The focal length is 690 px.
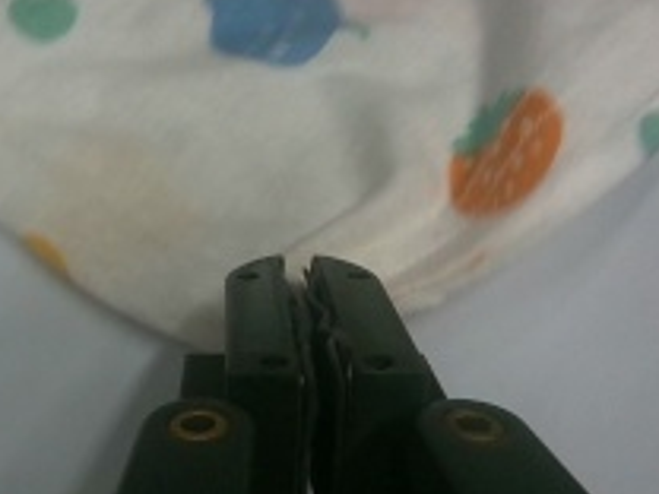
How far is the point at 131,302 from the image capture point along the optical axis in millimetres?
114

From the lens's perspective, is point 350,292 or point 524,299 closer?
point 350,292

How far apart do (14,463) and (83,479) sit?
0.44 inches

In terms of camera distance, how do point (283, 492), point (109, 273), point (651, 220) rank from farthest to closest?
1. point (651, 220)
2. point (109, 273)
3. point (283, 492)

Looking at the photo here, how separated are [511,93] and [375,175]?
3.6cm

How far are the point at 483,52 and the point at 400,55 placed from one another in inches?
0.69

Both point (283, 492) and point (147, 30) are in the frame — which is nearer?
point (283, 492)

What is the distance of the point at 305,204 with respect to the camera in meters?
0.13

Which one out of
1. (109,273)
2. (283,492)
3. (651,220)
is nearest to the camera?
(283,492)

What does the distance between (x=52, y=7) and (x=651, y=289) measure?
130 millimetres

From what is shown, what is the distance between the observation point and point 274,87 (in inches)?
5.53

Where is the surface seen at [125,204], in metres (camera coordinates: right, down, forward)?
(-0.037, -0.008, 0.123)

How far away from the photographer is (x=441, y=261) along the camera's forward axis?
0.415ft

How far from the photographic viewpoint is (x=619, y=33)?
0.16 m

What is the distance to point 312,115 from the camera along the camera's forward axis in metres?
0.14

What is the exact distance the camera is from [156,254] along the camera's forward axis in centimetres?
11.9

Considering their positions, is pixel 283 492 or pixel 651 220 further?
pixel 651 220

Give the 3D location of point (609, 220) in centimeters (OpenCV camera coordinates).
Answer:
(5.1, -0.5, 13.6)

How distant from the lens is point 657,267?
0.13 meters

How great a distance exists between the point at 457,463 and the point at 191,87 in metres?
0.10

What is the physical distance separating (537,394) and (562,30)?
0.08m

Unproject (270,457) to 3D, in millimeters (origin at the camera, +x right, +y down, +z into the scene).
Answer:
(-7, 24, 76)

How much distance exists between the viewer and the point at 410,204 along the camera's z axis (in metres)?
0.13
